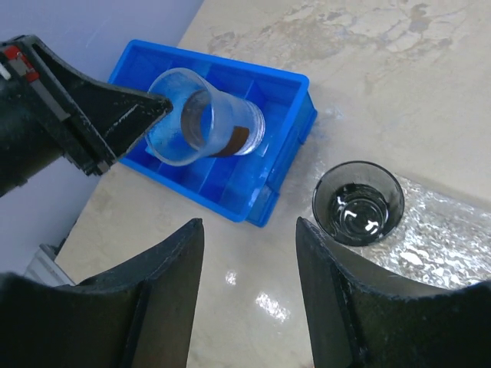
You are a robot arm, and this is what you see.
Give the distance from the end effector fingertips to the blue bin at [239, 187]. Measure in cm. Roughly is fine. Use a full sentence.
Right now, the blue bin is 31 centimeters from the gripper tips.
Which way, and how far, should the hand shift sideways to be centered on the dark translucent cup, in cm? Roughly is fine. Use a full sentence.
The sideways correction needed to align the end effector with the dark translucent cup is 12 centimeters to the right.
How far should the end effector advance along its axis to be level with the dark translucent cup, in cm? Roughly is fine. Use a full sentence.
Along the gripper's pointing direction, the dark translucent cup lies ahead of the fingertips by 13 centimeters.
